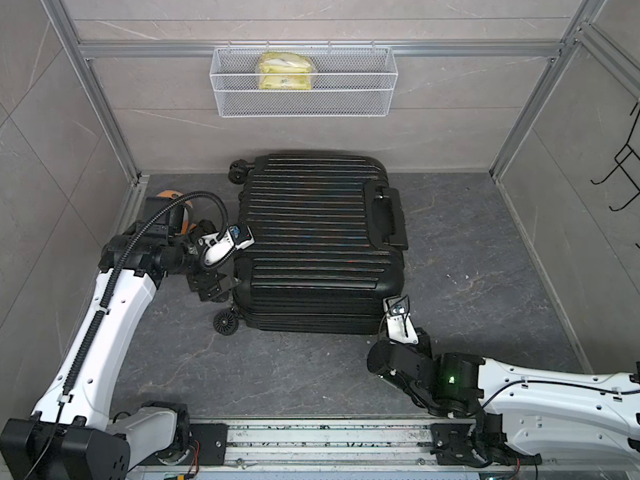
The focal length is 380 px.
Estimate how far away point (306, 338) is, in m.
0.891
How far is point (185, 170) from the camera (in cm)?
127.2
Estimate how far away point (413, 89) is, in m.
1.046
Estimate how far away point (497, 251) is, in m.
1.049
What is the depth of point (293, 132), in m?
1.164
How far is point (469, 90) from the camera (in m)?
1.052
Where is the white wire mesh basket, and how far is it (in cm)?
(266, 82), 88.1 cm
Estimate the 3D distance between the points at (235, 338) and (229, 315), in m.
0.063
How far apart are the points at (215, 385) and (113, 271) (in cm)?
45.7
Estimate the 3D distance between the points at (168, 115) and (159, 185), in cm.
23.4
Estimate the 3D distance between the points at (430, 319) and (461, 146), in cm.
57.1
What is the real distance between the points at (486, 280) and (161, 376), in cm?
82.6
